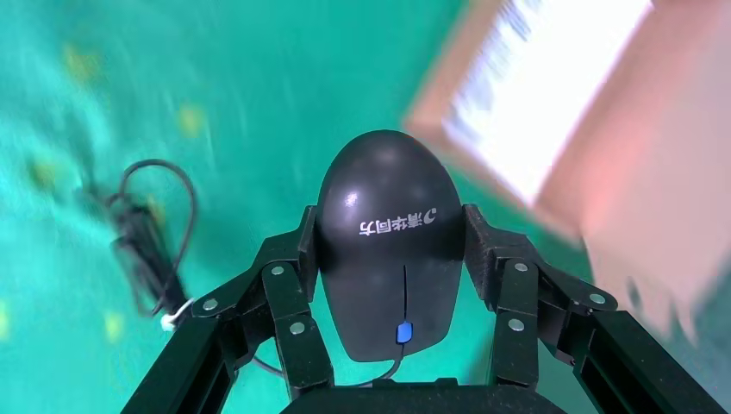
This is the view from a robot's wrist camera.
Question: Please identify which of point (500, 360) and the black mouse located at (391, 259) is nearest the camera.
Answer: point (500, 360)

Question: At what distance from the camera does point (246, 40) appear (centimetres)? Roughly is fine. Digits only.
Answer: 20

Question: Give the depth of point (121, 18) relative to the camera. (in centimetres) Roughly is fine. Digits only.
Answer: 17

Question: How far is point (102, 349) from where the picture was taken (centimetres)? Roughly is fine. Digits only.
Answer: 22

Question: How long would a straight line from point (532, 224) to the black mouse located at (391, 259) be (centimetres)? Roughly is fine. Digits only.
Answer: 24

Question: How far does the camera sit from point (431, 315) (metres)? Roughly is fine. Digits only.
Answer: 0.15

